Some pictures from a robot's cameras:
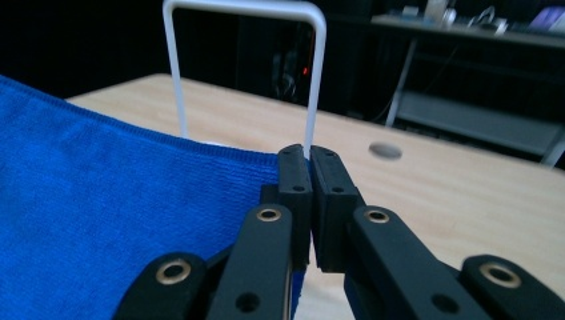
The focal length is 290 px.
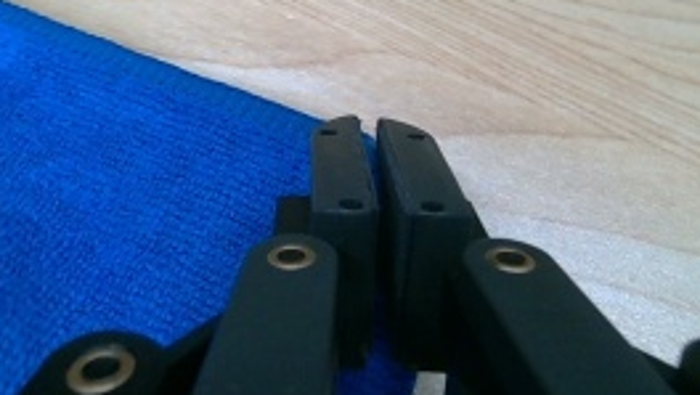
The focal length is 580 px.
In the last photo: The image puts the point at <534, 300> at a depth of 64 millimetres.
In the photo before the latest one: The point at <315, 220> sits 85 millimetres from the camera.
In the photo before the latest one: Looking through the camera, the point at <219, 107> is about 545 millimetres away.
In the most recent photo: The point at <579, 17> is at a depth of 138 millimetres.
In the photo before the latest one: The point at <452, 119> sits 1515 millimetres from the camera.
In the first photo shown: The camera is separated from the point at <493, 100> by 1688 millimetres.
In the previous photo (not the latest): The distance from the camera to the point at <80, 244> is 143 millimetres.
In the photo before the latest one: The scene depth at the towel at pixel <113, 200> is 150 millimetres.
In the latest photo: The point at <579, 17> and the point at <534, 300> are 98 millimetres apart.
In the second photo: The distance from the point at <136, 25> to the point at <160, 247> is 68 millimetres.
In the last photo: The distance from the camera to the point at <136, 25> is 135 millimetres.
